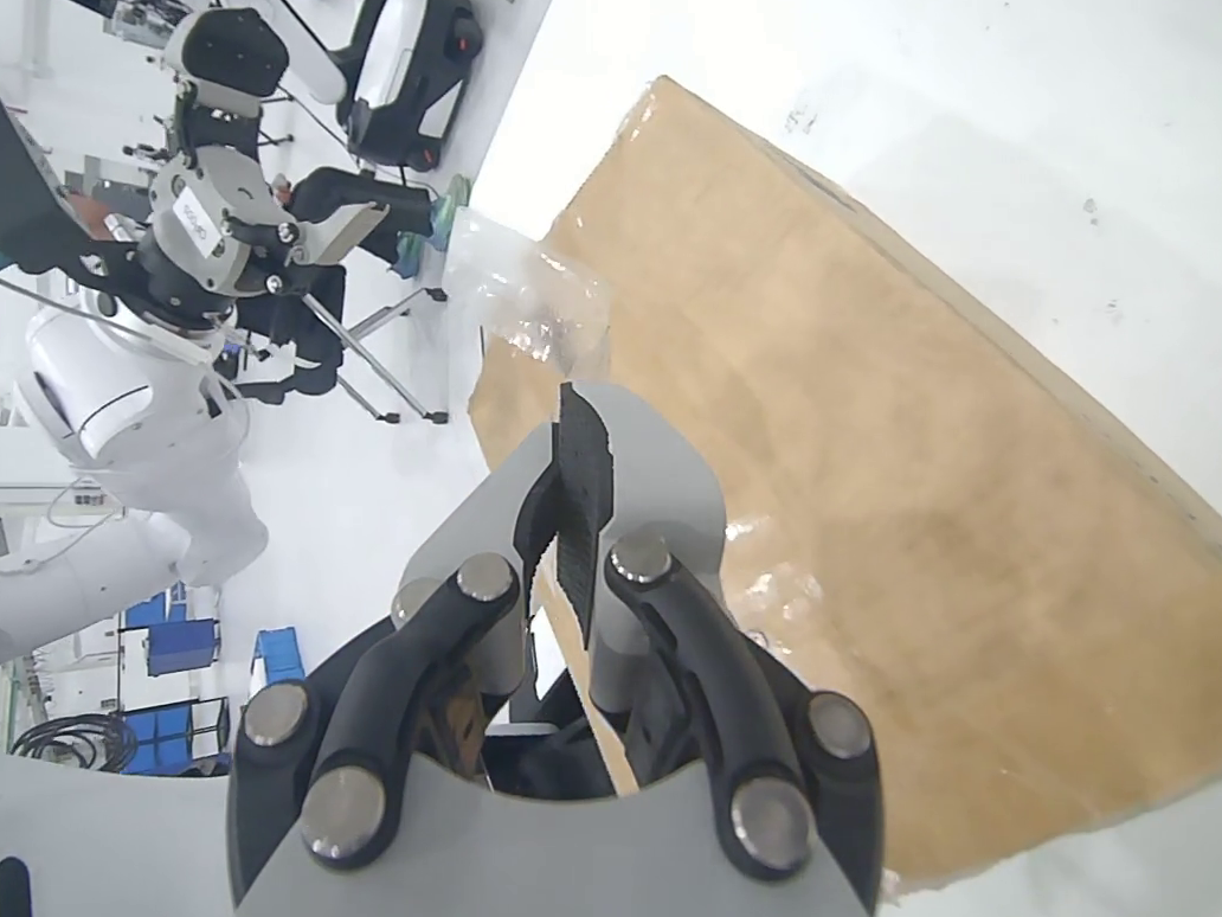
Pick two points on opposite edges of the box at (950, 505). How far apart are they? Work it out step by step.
Actual span ~ 26.3 cm
Opposite edges: (708, 104), (1136, 813)
Span in the image = sqrt((1136 - 708)**2 + (813 - 104)**2) = 828 px
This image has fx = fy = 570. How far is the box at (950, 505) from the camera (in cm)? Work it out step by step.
Depth = focal length * actual span / span in the image = 570 * 26.3 / 828 = 18.1 cm
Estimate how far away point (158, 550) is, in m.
0.517
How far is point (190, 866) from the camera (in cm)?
40.6
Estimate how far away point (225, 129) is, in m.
0.301
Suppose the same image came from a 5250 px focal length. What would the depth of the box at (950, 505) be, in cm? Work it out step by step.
Depth = focal length * actual span / span in the image = 5250 * 26.3 / 828 = 166.8 cm
